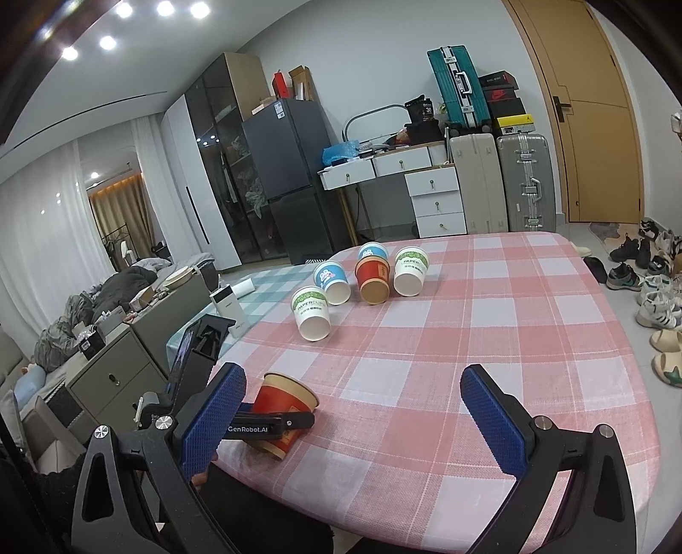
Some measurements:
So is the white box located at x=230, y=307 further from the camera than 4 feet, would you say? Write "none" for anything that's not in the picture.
no
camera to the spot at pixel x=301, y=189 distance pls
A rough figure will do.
7 feet
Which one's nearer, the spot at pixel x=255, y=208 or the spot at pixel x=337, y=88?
the spot at pixel x=337, y=88
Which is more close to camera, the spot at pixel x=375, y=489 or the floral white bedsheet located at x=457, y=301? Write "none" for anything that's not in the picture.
none
